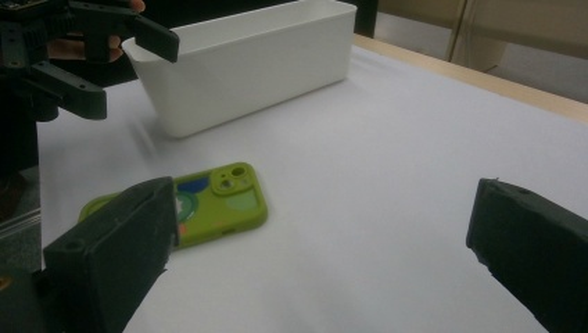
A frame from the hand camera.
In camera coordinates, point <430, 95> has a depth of 39.1 cm.
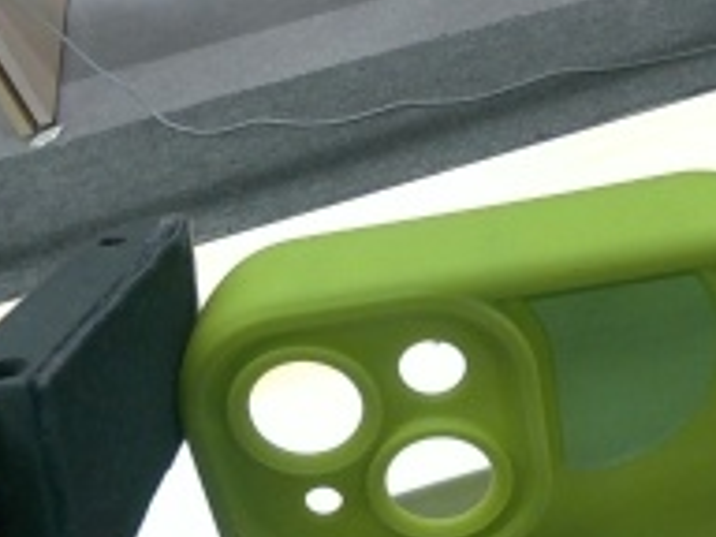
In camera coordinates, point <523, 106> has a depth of 136.2 cm.
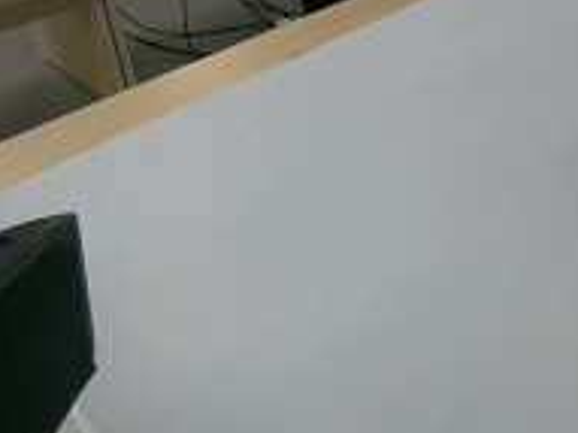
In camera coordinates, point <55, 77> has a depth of 210.2 cm.
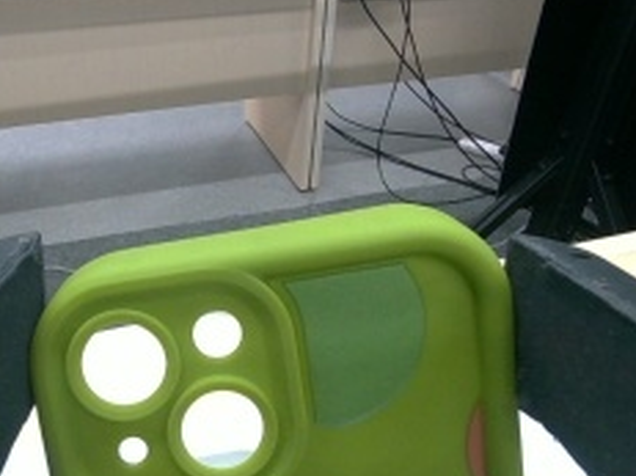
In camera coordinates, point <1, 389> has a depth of 7.5 cm.
